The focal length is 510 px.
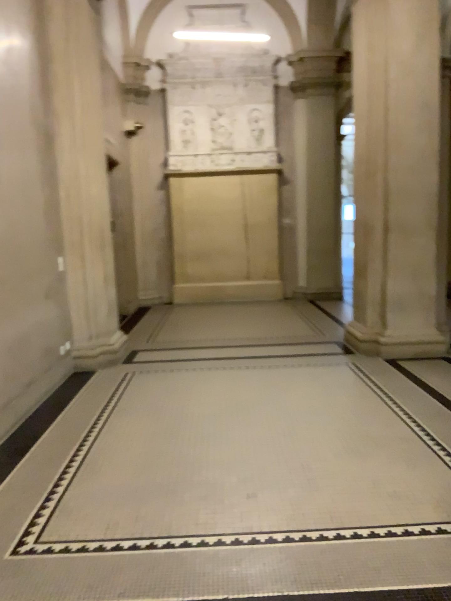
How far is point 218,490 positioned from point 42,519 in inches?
36.5

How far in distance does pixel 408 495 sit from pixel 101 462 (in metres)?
1.84

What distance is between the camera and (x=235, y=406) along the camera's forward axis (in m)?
4.14

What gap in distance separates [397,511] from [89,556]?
1492 millimetres

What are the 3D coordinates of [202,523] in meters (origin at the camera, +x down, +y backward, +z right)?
(1.11, -2.50, -0.12)

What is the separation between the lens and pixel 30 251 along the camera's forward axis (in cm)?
435

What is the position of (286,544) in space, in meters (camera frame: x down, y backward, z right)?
(1.12, -2.31, 0.27)

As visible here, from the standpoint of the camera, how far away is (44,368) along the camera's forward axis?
15.2 feet

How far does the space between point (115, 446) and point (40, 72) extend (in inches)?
143

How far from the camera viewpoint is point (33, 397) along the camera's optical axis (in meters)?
4.24

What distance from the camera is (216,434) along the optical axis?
3576 millimetres

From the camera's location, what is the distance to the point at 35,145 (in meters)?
4.66

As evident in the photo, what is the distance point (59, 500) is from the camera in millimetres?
2777

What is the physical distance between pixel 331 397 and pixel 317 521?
1.88 m

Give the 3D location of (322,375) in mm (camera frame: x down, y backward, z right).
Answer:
(744, -4891, 922)

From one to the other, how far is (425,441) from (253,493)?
4.22 ft

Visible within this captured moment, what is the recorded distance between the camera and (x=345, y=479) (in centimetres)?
287

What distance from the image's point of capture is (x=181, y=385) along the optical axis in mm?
4734
